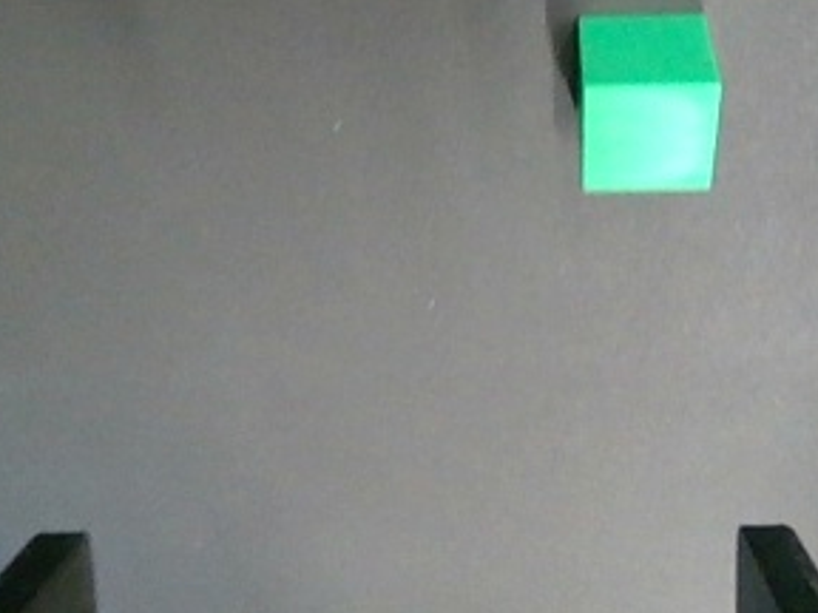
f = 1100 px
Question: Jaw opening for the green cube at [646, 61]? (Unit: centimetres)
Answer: About 3.6 cm across.

